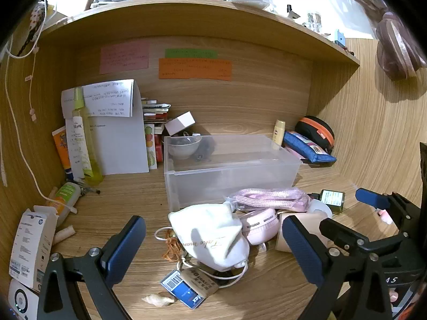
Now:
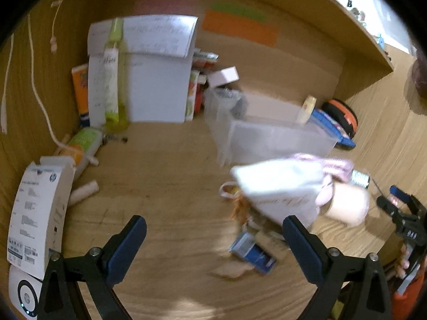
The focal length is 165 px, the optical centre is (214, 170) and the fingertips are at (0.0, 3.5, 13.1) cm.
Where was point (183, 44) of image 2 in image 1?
[127, 106]
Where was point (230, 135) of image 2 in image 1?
[168, 184]
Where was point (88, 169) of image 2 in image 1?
[69, 216]
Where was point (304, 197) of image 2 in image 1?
[220, 239]
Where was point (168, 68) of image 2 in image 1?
[124, 126]
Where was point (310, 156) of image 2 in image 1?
[257, 191]
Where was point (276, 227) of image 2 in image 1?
[204, 266]
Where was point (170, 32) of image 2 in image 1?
[116, 96]
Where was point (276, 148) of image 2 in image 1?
[230, 186]
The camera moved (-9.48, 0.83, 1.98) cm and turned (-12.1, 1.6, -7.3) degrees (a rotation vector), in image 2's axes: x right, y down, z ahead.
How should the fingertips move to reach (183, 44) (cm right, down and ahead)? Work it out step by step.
In image 1: (127, 106)
Lens distortion: too large to triangulate
Depth: about 19.2 cm
Right of the camera: about -4.5 cm
Down from the camera: about -18.9 cm
From the fingertips = (right, down, depth) - fingertips = (-4.5, -18.9, 19.2) - (0.0, 3.5, 13.1) = (-4.5, -22.4, 6.1) cm
Would the fingertips close on that exact spot? no
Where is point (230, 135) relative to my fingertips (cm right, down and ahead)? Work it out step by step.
In image 1: (168, 184)
Lens distortion: small
Without the rotation = (168, 184) rotated by (12.1, -1.6, 7.3) degrees = (163, 143)
Shift in x = 163 - 230 = -67 px
Pixels from centre = 163 - 214 = -51 px
Depth = (focal length * move right - pixels from centre * move ahead) / shift = (165 * (-9.48) - (-51) * 1.98) / (-67) = (-1564.2 - (-100.98)) / (-67) = -1463.22 / (-67) = 21.8 cm
Right of the camera = (x - centre x) * depth / focal length = (230 - 214) * 21.8 / 165 = 2.1 cm
Down from the camera = (y - centre y) * depth / focal length = (135 - 170) * 21.8 / 165 = -4.6 cm
From the fingertips = (right, down, depth) - fingertips = (2.1, -4.6, 21.8) - (0.0, 3.5, 13.1) = (2.1, -8.1, 8.7) cm
Would the fingertips close on that exact spot? no
